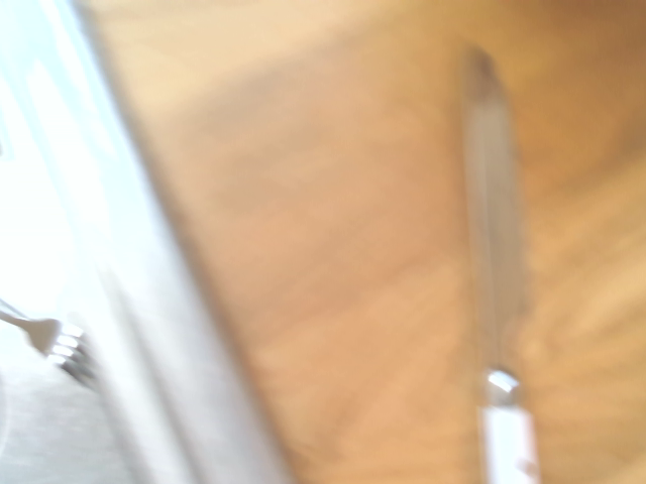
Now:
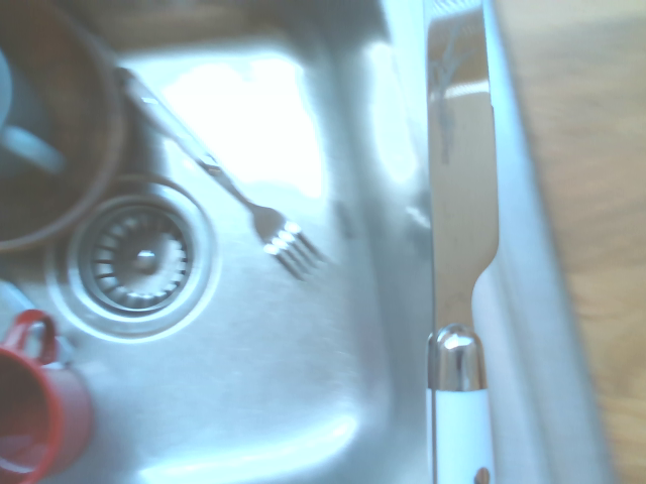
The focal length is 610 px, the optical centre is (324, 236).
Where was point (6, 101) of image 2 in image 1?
out of view
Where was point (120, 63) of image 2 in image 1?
out of view
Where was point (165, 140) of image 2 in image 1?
out of view
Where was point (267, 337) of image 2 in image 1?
[78, 455]
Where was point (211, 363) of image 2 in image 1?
out of view
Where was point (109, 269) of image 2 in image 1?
out of view
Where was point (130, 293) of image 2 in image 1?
out of view
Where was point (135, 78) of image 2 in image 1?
out of view
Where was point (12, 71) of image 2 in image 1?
out of view
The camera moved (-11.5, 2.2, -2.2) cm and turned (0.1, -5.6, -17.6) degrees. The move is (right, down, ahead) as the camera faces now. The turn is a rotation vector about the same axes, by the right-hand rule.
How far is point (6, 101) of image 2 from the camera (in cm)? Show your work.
Match in image 1: out of view, so can't triangulate
Estimated depth: about 35.7 cm
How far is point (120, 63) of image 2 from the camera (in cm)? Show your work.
Match in image 1: out of view, so can't triangulate
Estimated depth: about 45.1 cm
